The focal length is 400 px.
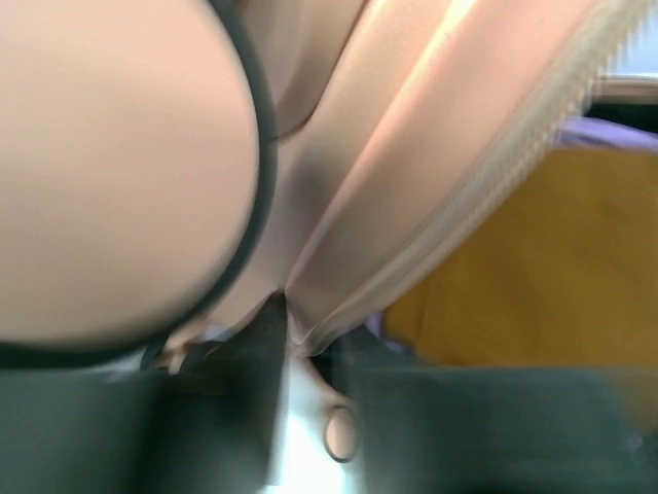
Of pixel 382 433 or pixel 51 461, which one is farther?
pixel 382 433

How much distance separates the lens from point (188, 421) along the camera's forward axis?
0.161ft

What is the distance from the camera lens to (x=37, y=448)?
3.0 centimetres

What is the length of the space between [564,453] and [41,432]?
0.129ft

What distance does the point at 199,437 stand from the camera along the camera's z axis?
54mm

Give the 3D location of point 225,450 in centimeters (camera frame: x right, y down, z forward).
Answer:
(-1.7, 3.3, 6.4)

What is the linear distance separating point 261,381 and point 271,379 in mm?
12

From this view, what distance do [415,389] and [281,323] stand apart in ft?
0.271

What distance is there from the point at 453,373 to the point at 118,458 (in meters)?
0.034

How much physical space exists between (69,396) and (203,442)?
0.027 metres

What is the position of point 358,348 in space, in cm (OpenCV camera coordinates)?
(0.6, 2.3, 8.9)

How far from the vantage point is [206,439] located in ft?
0.182

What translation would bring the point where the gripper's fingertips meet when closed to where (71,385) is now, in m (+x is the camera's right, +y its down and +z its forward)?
(-0.016, -0.005, -0.117)

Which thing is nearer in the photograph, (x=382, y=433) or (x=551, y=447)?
(x=551, y=447)

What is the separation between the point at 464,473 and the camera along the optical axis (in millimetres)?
28

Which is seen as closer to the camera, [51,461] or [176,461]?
[51,461]

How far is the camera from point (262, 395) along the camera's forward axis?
0.093m

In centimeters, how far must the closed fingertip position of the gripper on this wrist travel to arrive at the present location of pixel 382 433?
10.0

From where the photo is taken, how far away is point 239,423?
72 millimetres

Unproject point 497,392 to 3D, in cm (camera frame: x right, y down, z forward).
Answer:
(1.3, 1.2, 3.2)

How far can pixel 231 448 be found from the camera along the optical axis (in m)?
0.067

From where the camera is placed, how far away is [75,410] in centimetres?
3.3
